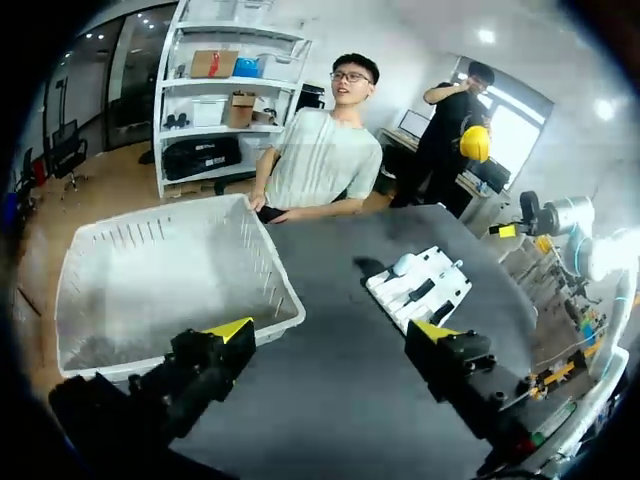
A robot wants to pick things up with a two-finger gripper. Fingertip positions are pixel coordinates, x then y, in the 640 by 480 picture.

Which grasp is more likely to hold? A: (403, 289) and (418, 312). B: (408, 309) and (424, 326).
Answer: A

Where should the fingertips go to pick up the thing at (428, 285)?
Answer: [[408, 289], [421, 305]]

